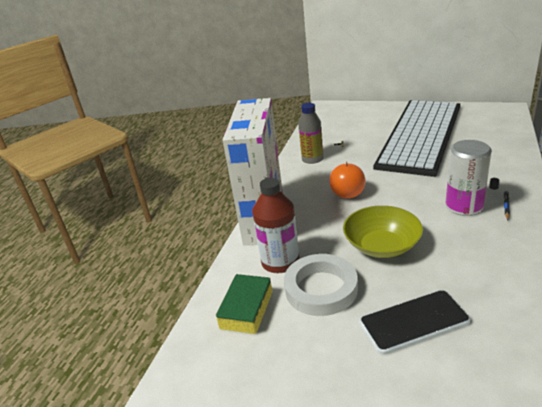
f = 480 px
Input: Tell me the distance from the viewpoint to the sponge near 244,304. Use cm.
Output: 70.1 cm.
Input: Tell me the distance from the viewpoint to the point at 387,246. Use cm.
Output: 81.0 cm.
Input: Tell me the distance from the viewpoint to the bowl near 382,230. Use cm.
Output: 84.7 cm.
Input: Tell me the distance from the viewpoint to the point at 168,172. Use cm.
Output: 277.4 cm.
Input: Tell me the distance from the viewpoint to the phone near 413,321. Use cm.
Output: 66.4 cm.
Input: Tell me the distance from the viewpoint to the point at 151,226. Use cm.
Output: 233.5 cm.
Input: The point at 434,165 is further than the point at 250,283 by how much in cm?
Output: 25.4 cm.
